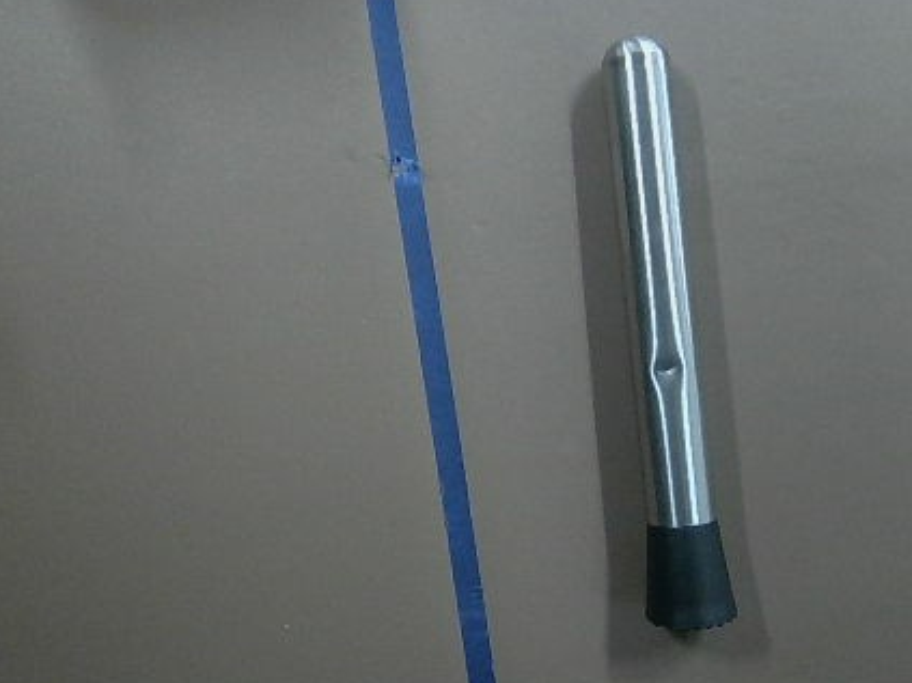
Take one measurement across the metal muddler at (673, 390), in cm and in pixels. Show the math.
True span ≈ 20.5 cm
Edge pixels: (646, 38), (692, 627)
Span in the image = √((692 - 646)² + (627 - 38)²) = 591 px
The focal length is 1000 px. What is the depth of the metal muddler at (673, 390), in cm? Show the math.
Distance from the camera = focal length × true span / span in the image = 1000 × 20.5 / 591 = 34.7 cm
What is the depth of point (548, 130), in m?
0.37
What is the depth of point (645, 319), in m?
0.35
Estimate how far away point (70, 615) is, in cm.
35.8
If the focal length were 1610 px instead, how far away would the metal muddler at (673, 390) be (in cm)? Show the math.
Distance from the camera = focal length × true span / span in the image = 1610 × 20.5 / 591 = 55.8 cm
